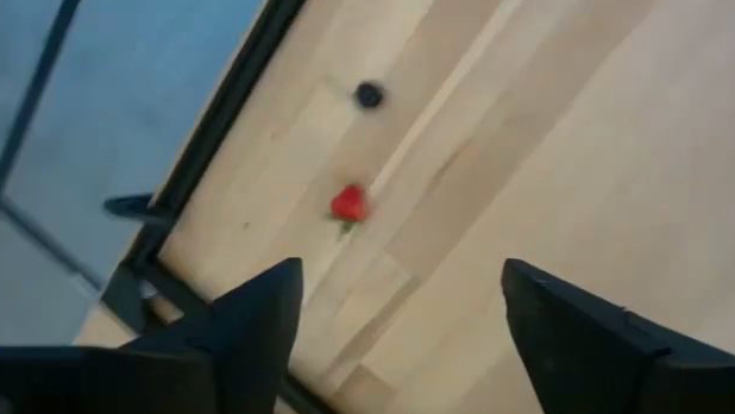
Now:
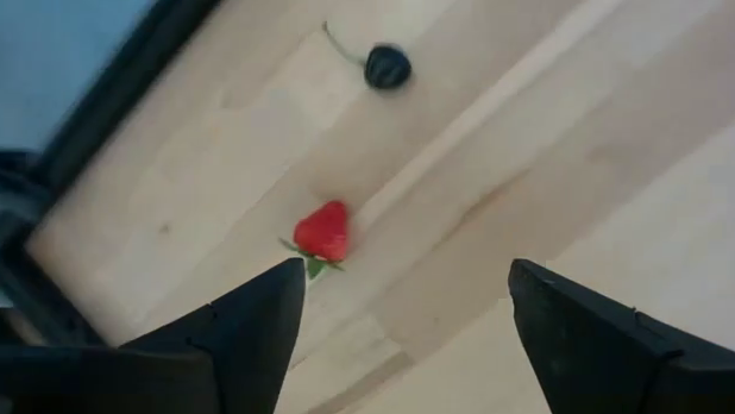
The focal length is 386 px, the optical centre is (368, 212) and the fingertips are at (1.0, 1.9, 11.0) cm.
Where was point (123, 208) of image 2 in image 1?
[217, 217]
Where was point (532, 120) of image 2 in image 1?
[464, 110]
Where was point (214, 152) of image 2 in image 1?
[271, 168]
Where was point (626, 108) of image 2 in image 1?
[521, 91]
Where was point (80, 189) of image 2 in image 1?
[188, 210]
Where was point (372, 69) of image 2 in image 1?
[361, 98]
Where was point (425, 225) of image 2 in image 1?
[412, 188]
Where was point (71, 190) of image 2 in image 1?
[184, 211]
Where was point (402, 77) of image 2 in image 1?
[378, 100]
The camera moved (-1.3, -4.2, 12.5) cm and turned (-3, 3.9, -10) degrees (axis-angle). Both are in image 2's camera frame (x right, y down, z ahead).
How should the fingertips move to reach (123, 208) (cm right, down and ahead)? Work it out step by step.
Match in image 1: (217, 217)
Lens distortion: small
Without the rotation = (217, 217) rotated by (3, -3.9, 10) degrees = (189, 167)
Shift in x = 189 - 123 = 66 px
Pixels from centre = 189 - 368 = -179 px
Depth = (focal length · move right - pixels from centre · move ahead) / shift = (386 · (-1.3) - (-179) · 12.5) / 66 = (-501.8 - (-2237.5)) / 66 = 1735.7 / 66 = 26.3 cm
Right of the camera ≈ -16.9 cm
Down from the camera ≈ -0.2 cm
Offset = (right, down, depth) - fingertips = (-16.9, -0.2, 26.3) - (1.0, 1.9, 11.0) = (-17.9, -2.1, 15.3) cm
Between the fingers? no
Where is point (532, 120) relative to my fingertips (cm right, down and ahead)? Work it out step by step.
Match in image 1: (464, 110)
Lens distortion: small
Without the rotation = (464, 110) rotated by (3, -3.9, 10) degrees = (456, 106)
Shift in x = 456 - 532 = -76 px
Pixels from centre = 456 - 368 = 88 px
Depth = (focal length · move right - pixels from centre · move ahead) / shift = (386 · (-1.3) - 88 · 12.5) / (-76) = (-501.8 - 1100) / (-76) = -1601.8 / (-76) = 21.1 cm
Right of the camera = (x - centre x) · depth / focal length = (532 - 368) · 21.1 / 386 = 9.0 cm
Down from the camera = (y - centre y) · depth / focal length = (120 - 212) · 21.1 / 386 = -5.0 cm
Offset = (right, down, depth) - fingertips = (9.0, -5.0, 21.1) - (1.0, 1.9, 11.0) = (8.0, -6.9, 10.1) cm
Between the fingers? no
